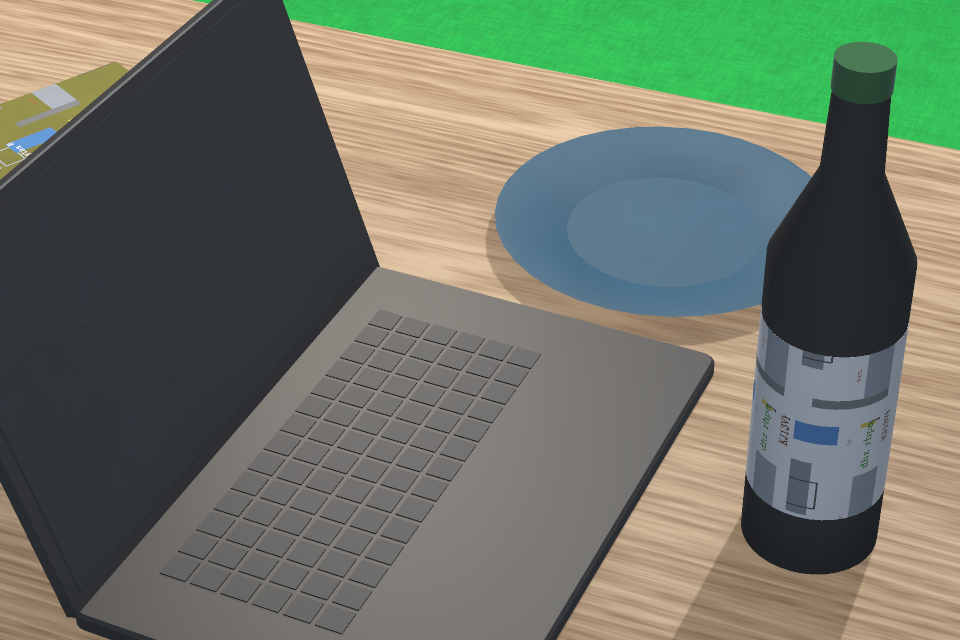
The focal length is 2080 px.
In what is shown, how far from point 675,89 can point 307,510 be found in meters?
2.037

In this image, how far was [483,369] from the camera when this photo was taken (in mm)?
1263

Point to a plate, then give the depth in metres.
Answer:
(649, 219), 1.410 metres

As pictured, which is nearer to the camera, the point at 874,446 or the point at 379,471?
the point at 874,446

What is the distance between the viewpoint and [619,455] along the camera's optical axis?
120.0cm

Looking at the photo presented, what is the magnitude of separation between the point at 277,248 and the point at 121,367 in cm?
16.1

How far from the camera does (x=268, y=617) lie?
1.095 m

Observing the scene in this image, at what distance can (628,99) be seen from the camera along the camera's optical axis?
1.546m

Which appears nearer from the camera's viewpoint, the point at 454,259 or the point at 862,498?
the point at 862,498

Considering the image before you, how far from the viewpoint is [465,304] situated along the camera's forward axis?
1319 millimetres

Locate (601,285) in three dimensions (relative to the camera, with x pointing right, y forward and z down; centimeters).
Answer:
(7.8, 133.7, -2.2)

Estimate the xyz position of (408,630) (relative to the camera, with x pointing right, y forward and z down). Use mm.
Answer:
(-37, 1087, 162)

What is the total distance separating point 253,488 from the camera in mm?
1177

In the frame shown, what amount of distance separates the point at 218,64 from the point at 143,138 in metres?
0.084

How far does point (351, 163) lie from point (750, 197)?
0.283 meters

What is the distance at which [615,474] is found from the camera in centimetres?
118.6

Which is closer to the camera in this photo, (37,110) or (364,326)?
(364,326)

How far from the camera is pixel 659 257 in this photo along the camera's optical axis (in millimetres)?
1374
